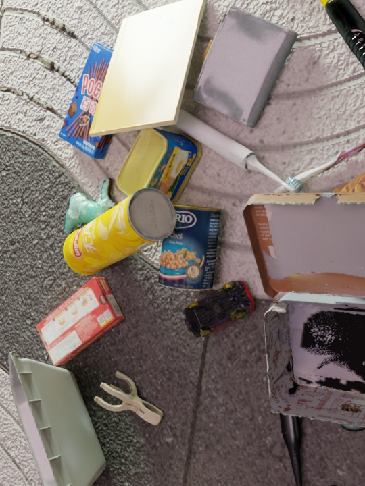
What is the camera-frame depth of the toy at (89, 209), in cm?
95.1
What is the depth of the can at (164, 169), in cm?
84.8
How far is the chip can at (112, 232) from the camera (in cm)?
85.0
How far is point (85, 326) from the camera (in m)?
0.959
